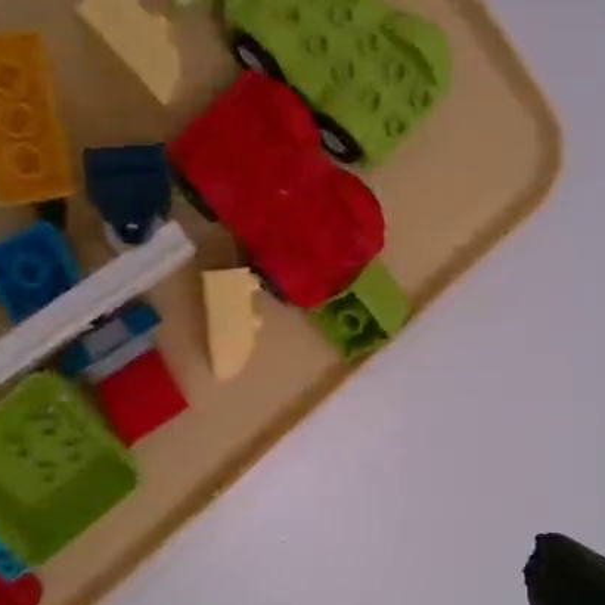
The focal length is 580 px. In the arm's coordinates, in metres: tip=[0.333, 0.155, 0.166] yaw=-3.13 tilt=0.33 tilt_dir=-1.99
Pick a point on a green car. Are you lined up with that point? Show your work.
Green car: at (338, 67)
Where the gripper would land: (201, 370)
Error right in the picture: about 0.060 m
Error up in the picture: about 0.133 m
Picture right, in the arm's axes = (cos(yaw), sin(yaw)) = (cos(-3.13), sin(-3.13)) = (-1.000, -0.012)
Picture up, in the arm's axes = (-sin(yaw), cos(yaw)) = (0.012, -1.000)
Move = error right * picture right + error up * picture up = 0.060 * (-1.000, -0.012) + 0.133 * (0.012, -1.000) = (-0.058, -0.134) m
New position = tip + move = (0.333, 0.155) + (-0.058, -0.134) = (0.275, 0.021) m
Length of the move = sqrt((-0.058)^2 + (-0.134)^2) = 0.146 m
Lined up (within 0.02 m)? 0.146 >= 0.02, so no
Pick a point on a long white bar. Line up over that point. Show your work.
Long white bar: at (87, 303)
Where the gripper would land: (201, 370)
Error right in the picture: about -0.047 m
Error up in the picture: about 0.037 m
Picture right, in the arm's axes = (cos(yaw), sin(yaw)) = (cos(-3.13), sin(-3.13)) = (-1.000, -0.012)
Picture up, in the arm's axes = (-sin(yaw), cos(yaw)) = (0.012, -1.000)
Move = error right * picture right + error up * picture up = -0.047 * (-1.000, -0.012) + 0.037 * (0.012, -1.000) = (0.047, -0.036) m
New position = tip + move = (0.333, 0.155) + (0.047, -0.036) = (0.380, 0.119) m
Length of the move = sqrt(0.047^2 + (-0.036)^2) = 0.059 m
Lined up before moving (within 0.02 m)? 0.059 >= 0.02, so no
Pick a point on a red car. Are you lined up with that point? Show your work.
Red car: at (279, 183)
Where the gripper would land: (201, 370)
Error right in the picture: about 0.034 m
Error up in the picture: about 0.086 m
Picture right, in the arm's axes = (cos(yaw), sin(yaw)) = (cos(-3.13), sin(-3.13)) = (-1.000, -0.012)
Picture up, in the arm's axes = (-sin(yaw), cos(yaw)) = (0.012, -1.000)
Move = error right * picture right + error up * picture up = 0.034 * (-1.000, -0.012) + 0.086 * (0.012, -1.000) = (-0.033, -0.086) m
New position = tip + move = (0.333, 0.155) + (-0.033, -0.086) = (0.300, 0.069) m
Length of the move = sqrt((-0.033)^2 + (-0.086)^2) = 0.092 m
Lined up (within 0.02 m)? 0.092 >= 0.02, so no
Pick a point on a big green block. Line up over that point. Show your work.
Big green block: at (37, 465)
Where the gripper would land: (201, 370)
Error right in the picture: about -0.072 m
Error up in the picture: about -0.032 m
Picture right, in the arm's axes = (cos(yaw), sin(yaw)) = (cos(-3.13), sin(-3.13)) = (-1.000, -0.012)
Picture up, in the arm's axes = (-sin(yaw), cos(yaw)) = (0.012, -1.000)
Move = error right * picture right + error up * picture up = -0.072 * (-1.000, -0.012) + (-0.032) * (0.012, -1.000) = (0.072, 0.033) m
New position = tip + move = (0.333, 0.155) + (0.072, 0.033) = (0.405, 0.188) m
Length of the move = sqrt(0.072^2 + 0.033^2) = 0.079 m
Lined up before moving (within 0.02 m)? 0.079 >= 0.02, so no
